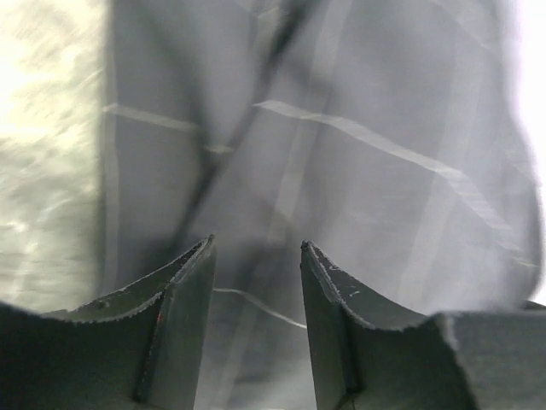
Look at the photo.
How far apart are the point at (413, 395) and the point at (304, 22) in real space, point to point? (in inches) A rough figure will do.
about 7 in
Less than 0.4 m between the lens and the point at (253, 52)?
yep
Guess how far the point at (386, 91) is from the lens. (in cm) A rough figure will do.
about 18 cm
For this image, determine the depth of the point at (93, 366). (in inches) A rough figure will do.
about 2 in
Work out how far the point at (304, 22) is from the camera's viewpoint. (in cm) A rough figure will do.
about 17 cm
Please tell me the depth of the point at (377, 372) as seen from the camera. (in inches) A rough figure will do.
about 2 in
